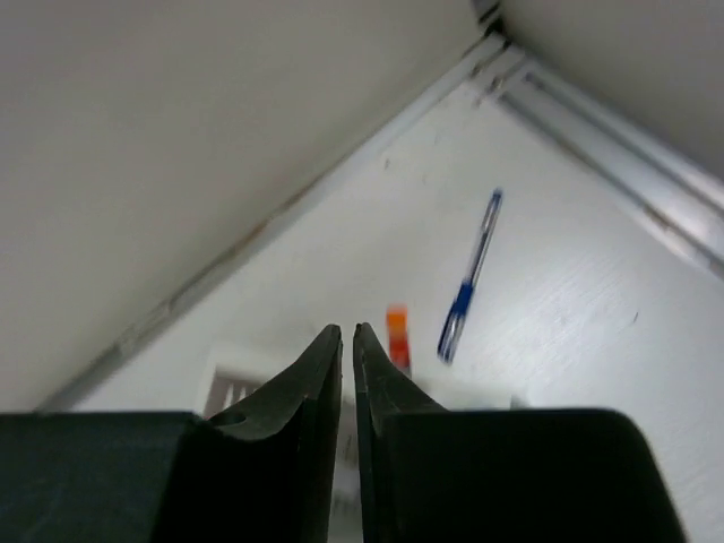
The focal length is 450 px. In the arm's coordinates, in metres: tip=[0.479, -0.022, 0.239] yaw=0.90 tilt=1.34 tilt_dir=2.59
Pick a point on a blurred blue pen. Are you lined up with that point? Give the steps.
Blurred blue pen: pixel (470, 281)
Going straight down, the gripper lands at: (488, 413)
Offset right in the picture ≈ -0.002 m
Offset up in the picture ≈ 0.103 m
Picture right, in the arm's axes = (cos(yaw), sin(yaw)) = (cos(0.90), sin(0.90)) = (0.622, 0.783)
Picture up, in the arm's axes = (-sin(yaw), cos(yaw)) = (-0.783, 0.622)
Move = offset right * picture right + offset up * picture up = -0.002 * (0.622, 0.783) + 0.103 * (-0.783, 0.622) = (-0.082, 0.062) m
New position = tip + move = (0.479, -0.022) + (-0.082, 0.062) = (0.397, 0.040) m
Length of the move = sqrt((-0.082)^2 + 0.062^2) = 0.103 m
Lined up (within 0.02 m)? 0.103 >= 0.02, so no
